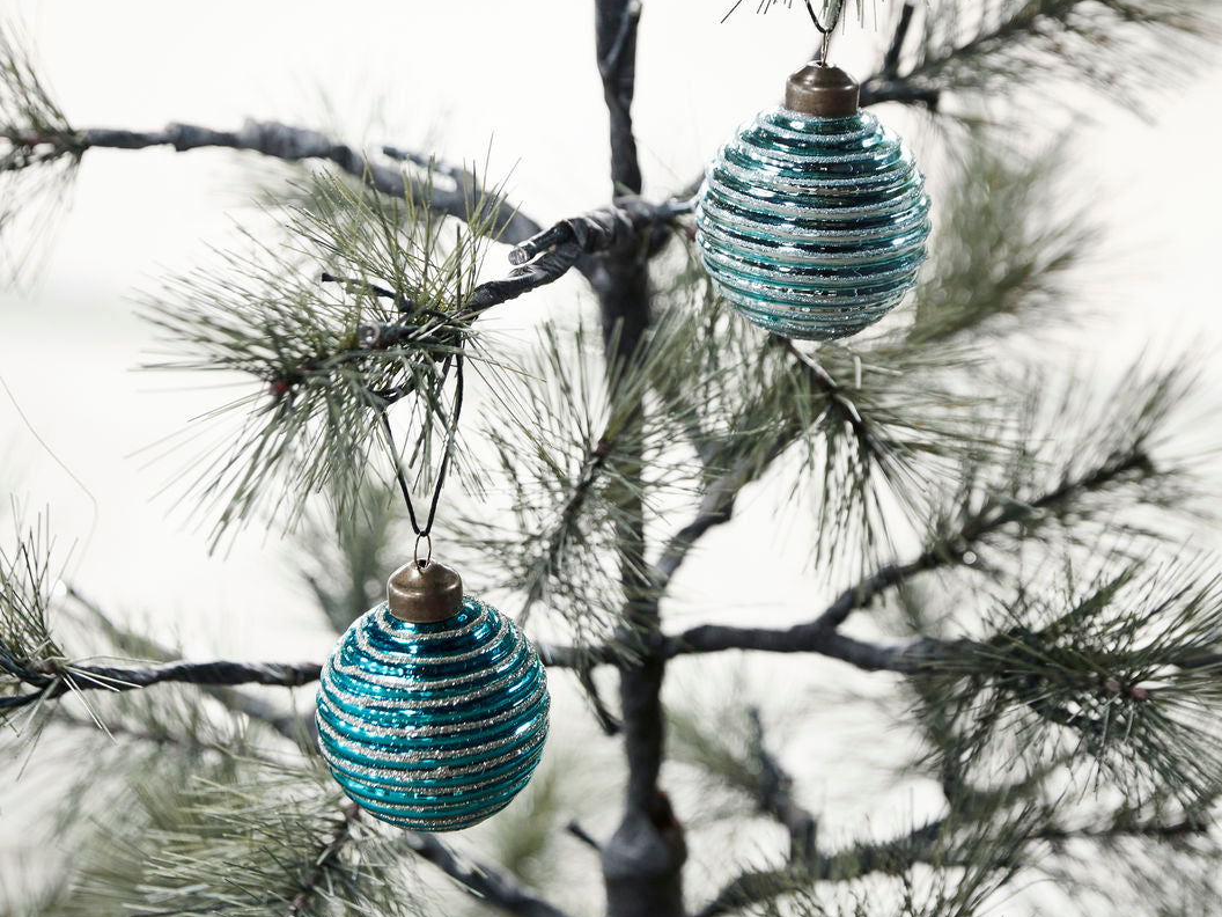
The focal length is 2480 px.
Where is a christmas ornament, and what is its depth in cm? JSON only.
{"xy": [814, 214], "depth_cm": 60.3}
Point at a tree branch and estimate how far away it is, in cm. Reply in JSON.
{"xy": [300, 151], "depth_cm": 70.2}
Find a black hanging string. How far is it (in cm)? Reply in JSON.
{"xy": [442, 463], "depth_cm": 57.4}
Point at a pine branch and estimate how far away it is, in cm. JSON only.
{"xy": [919, 855], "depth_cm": 75.4}
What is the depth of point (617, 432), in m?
0.681
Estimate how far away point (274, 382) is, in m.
0.553
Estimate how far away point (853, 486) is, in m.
0.704
